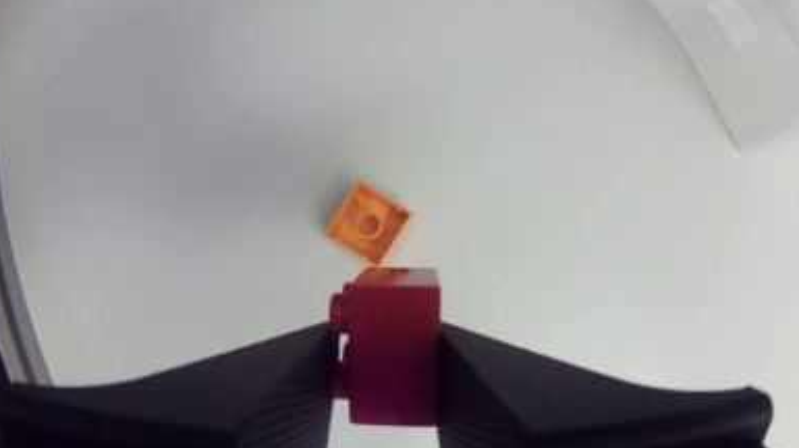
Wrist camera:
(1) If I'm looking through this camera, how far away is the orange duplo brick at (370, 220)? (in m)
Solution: 0.229 meters
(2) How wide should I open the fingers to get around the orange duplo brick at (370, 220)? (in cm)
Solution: 3.0 centimeters
